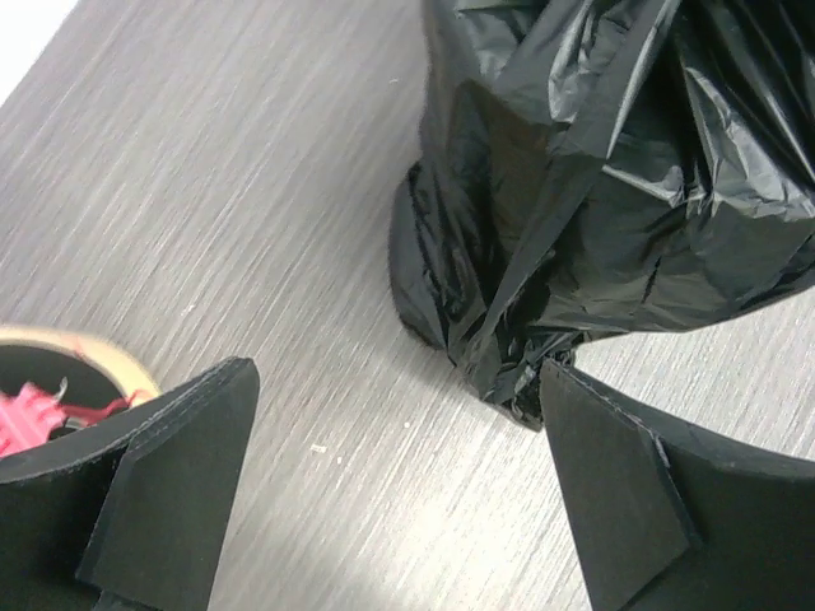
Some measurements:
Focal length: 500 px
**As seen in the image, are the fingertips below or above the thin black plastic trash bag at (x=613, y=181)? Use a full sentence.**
In the image, the fingertips are below the thin black plastic trash bag at (x=613, y=181).

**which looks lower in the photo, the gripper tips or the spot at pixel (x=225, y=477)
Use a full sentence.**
In the photo, the spot at pixel (x=225, y=477) appears lower than the gripper tips.

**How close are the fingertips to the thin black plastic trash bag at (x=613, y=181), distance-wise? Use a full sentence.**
The thin black plastic trash bag at (x=613, y=181) is located 8.0cm from the end effector's fingertips.

